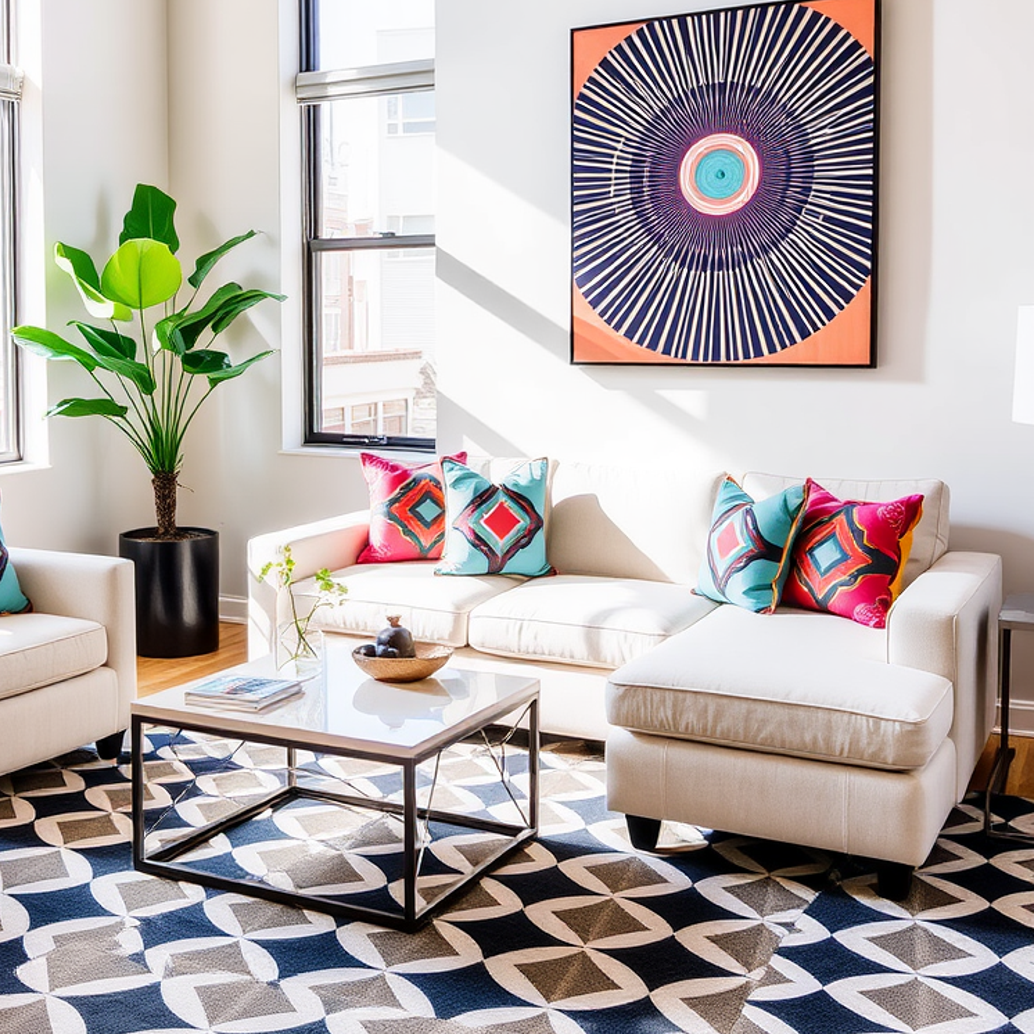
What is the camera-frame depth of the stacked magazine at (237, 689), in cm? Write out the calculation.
Opposite edges: (188, 686), (301, 694)
Actual size across the view ≈ 26.2 cm
Size in pixels = sqrt((301 - 188)^2 + (694 - 686)^2) = 113 px
Focal length ≈ 1440 px
Distance from the camera = focal length * actual size / size in pixels = 1440 * 26.2 / 113 = 333.9 cm
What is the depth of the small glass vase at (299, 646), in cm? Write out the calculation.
Opposite edges: (295, 619), (295, 676)
Actual size across the view ≈ 16.9 cm
Size in pixels = 676 - 619 = 57 px
Distance from the camera = focal length * actual size / size in pixels = 1440 * 16.9 / 57 = 426.9 cm
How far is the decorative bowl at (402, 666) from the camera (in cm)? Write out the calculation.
Opposite edges: (352, 659), (451, 656)
Actual size across the view ≈ 23.5 cm
Size in pixels = sqrt((451 - 352)^2 + (659 - 656)^2) = 99 px
Distance from the camera = focal length * actual size / size in pixels = 1440 * 23.5 / 99 = 341.8 cm
